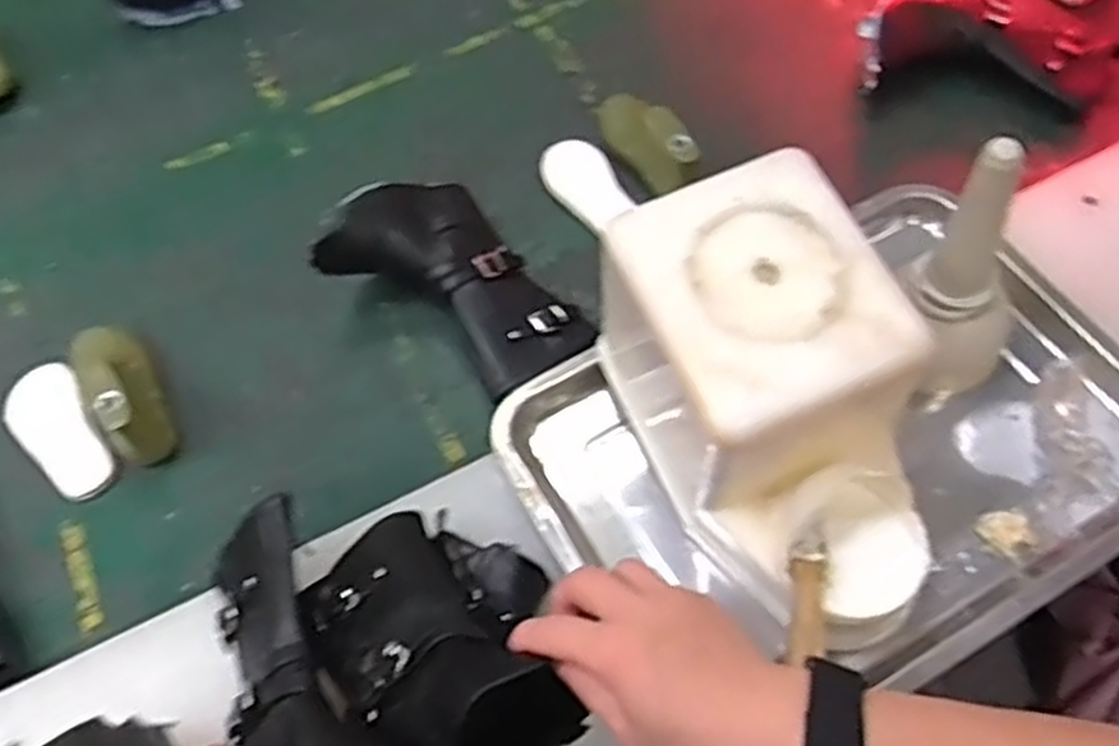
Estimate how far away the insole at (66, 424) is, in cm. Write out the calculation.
Opposite edges: (25, 373), (89, 499)
Real size ~ 10.9 cm
Size in the image = sqrt((89 - 25)**2 + (499 - 373)**2) = 141 px
Focal length ~ 940 px
Depth = focal length * real size / size in the image = 940 * 10.9 / 141 = 72.7 cm
